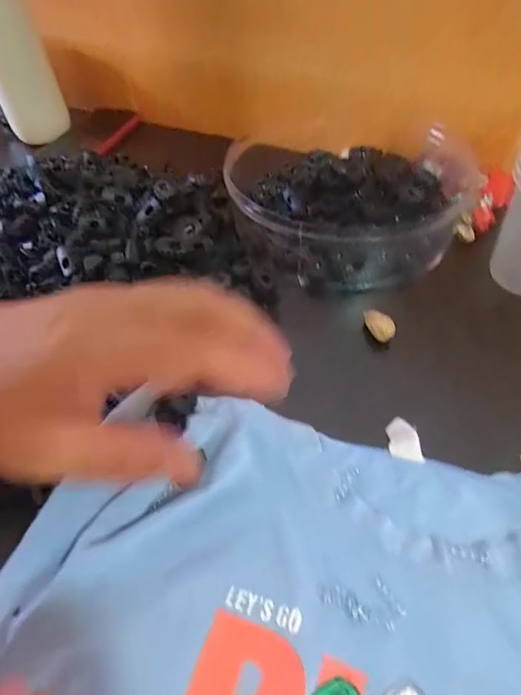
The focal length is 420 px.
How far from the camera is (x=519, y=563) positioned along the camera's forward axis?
194mm

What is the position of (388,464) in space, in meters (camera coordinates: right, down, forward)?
(0.068, 0.063, 0.224)

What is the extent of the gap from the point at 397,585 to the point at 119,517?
0.14 metres

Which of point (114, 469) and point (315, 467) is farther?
point (315, 467)

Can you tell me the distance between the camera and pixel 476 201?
36.0cm

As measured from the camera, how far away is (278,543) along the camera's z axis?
0.20m

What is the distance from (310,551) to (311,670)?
45 millimetres

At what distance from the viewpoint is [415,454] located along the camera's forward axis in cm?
22.4

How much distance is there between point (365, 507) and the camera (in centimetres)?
21.3

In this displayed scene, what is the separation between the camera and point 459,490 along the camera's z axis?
21.4 cm

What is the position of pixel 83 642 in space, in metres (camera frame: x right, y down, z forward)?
(-0.077, 0.127, 0.180)

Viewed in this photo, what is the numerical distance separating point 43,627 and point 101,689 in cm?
3.7

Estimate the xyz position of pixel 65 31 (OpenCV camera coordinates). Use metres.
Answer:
(-0.196, -0.317, 0.419)

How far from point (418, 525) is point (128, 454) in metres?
0.15

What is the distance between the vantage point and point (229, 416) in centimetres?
23.8

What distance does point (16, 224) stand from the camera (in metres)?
0.31

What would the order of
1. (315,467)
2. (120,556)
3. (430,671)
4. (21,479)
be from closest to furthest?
(21,479), (430,671), (120,556), (315,467)

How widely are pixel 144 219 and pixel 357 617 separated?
269mm

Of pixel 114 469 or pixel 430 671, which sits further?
pixel 430 671

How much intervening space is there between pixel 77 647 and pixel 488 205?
420 millimetres

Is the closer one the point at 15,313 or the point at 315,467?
the point at 15,313

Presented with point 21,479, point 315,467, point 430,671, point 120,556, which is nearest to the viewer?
point 21,479

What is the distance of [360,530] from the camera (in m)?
0.21
